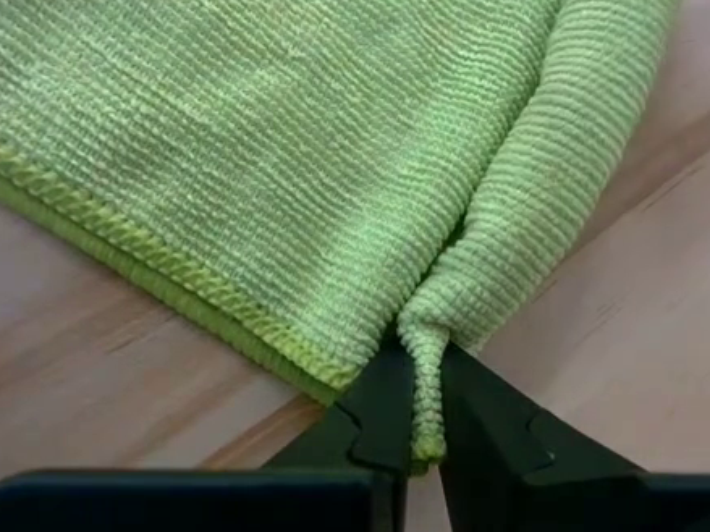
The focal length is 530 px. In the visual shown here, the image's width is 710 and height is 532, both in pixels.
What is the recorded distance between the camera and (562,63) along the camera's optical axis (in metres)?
0.116

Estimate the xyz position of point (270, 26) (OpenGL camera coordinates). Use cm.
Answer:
(-1.7, 5.0, -11.1)

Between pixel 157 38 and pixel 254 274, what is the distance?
4.9 centimetres

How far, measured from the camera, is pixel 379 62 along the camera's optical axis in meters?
0.118

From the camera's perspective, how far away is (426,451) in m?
0.088

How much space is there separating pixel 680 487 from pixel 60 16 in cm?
11.6

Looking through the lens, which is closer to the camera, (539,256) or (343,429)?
(343,429)

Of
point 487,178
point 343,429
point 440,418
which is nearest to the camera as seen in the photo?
point 343,429

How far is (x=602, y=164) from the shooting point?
108mm

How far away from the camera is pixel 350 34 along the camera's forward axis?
0.117m

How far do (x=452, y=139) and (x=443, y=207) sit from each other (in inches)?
0.68

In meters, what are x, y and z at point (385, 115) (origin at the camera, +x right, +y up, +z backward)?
(0.007, 0.033, -0.117)

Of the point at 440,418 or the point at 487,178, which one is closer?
the point at 440,418

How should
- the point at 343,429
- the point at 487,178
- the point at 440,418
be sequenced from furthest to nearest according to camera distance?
the point at 487,178, the point at 440,418, the point at 343,429

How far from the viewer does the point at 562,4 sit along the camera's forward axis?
127mm

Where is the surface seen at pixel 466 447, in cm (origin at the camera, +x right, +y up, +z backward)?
(1.6, -2.7, -7.6)

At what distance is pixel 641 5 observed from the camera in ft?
0.369

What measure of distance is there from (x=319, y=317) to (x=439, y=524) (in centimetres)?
5.2

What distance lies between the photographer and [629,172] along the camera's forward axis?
0.132 meters

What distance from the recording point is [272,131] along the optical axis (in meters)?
0.109

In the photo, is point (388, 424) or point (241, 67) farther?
point (241, 67)
